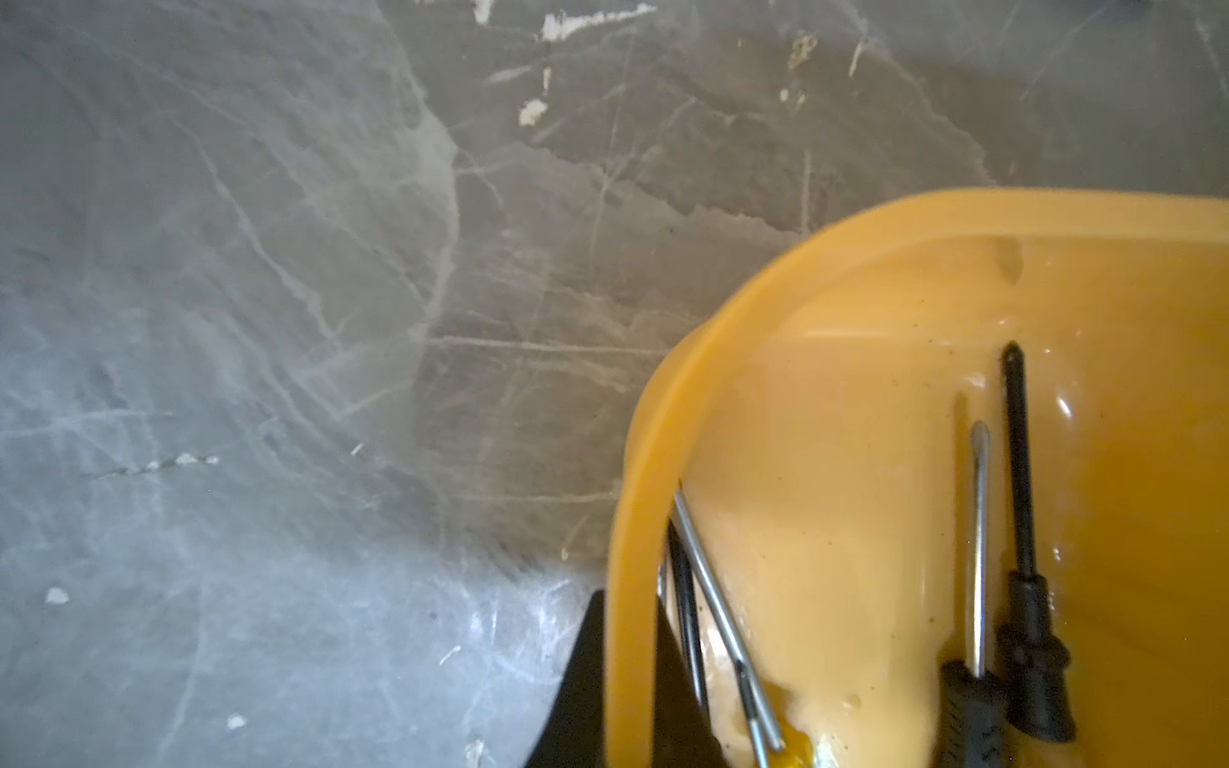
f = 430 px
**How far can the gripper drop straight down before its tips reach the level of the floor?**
1.9cm.

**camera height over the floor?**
10.8cm.

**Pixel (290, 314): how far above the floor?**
0.0cm.

